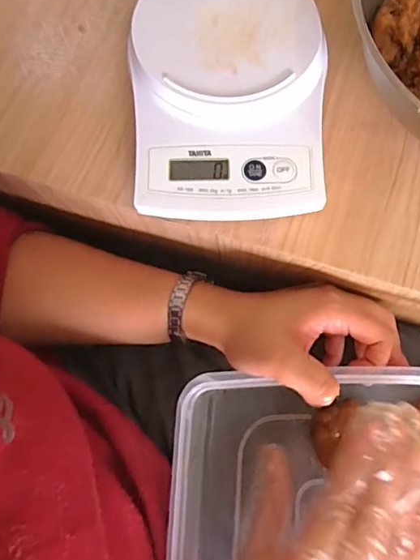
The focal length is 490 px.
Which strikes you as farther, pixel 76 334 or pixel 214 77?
pixel 76 334

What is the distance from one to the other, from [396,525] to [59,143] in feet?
1.009

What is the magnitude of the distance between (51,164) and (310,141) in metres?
0.174

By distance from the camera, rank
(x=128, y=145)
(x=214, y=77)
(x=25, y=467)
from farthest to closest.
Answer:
(x=128, y=145)
(x=214, y=77)
(x=25, y=467)

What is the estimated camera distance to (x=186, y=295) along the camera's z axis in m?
0.340

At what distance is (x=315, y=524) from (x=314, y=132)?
223 mm

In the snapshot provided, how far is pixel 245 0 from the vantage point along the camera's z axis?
0.300 m

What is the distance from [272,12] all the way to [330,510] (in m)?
0.300

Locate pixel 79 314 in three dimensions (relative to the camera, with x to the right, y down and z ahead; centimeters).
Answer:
(-8.6, 1.8, 35.7)

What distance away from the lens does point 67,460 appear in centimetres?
24.5

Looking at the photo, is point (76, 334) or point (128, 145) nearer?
point (128, 145)

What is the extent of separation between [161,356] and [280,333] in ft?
0.359

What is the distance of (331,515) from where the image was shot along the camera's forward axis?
0.282 metres

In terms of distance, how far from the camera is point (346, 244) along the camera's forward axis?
1.032 ft

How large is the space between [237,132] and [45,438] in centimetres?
19.6

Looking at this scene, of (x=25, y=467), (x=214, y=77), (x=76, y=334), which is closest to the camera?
(x=25, y=467)

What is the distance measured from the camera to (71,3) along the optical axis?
362 mm

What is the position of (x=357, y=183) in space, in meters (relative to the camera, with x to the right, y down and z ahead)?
(0.102, -0.068, 0.323)

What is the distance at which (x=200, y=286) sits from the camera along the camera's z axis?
0.348 metres

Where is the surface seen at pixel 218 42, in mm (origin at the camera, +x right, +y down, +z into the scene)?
(6, -157, 298)

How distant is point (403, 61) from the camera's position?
303mm

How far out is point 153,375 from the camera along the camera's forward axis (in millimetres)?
380
